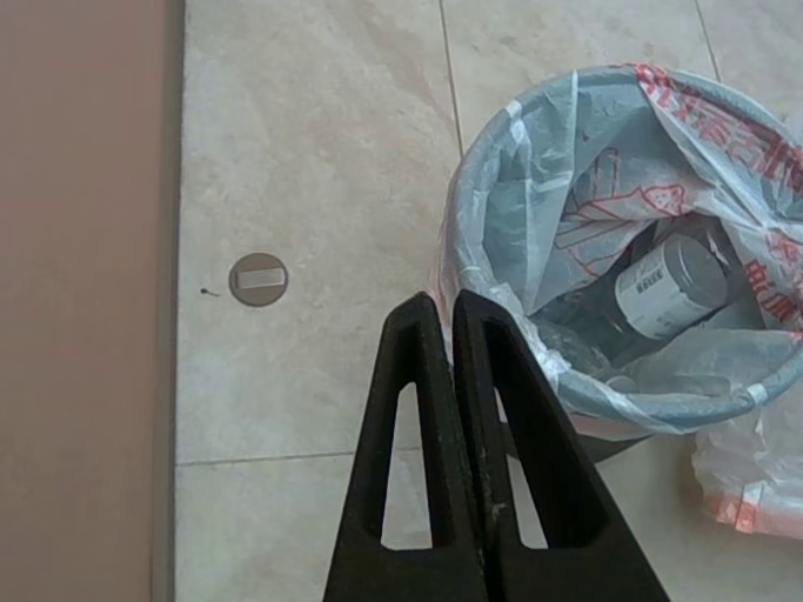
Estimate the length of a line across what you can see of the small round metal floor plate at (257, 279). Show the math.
Real span ≈ 5.8 cm
Edge pixels: (228, 279), (287, 279)
Span in the image = 287 − 228 = 59 px
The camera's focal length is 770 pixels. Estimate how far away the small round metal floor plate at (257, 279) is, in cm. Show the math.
Depth = focal length × real span / span in the image = 770 × 5.8 / 59 = 75.7 cm
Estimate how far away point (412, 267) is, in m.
0.78
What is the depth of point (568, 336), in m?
0.60
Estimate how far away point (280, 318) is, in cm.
74.7
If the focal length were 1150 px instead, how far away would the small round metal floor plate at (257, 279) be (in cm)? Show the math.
Depth = focal length × real span / span in the image = 1150 × 5.8 / 59 = 113.1 cm
